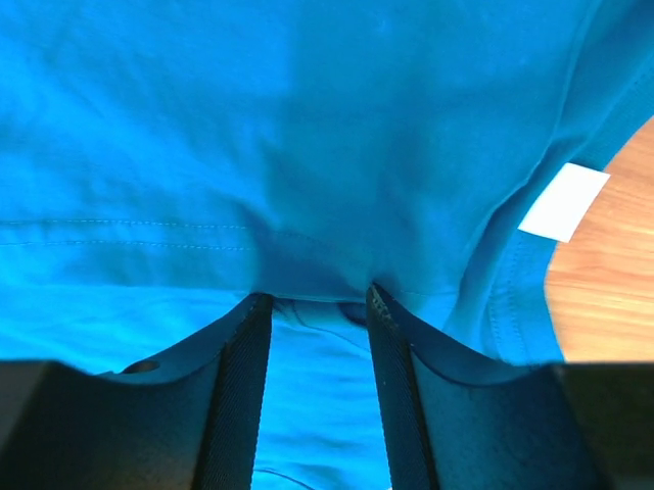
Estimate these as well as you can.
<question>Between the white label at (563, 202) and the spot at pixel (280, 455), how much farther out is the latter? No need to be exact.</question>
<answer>About 8 cm</answer>
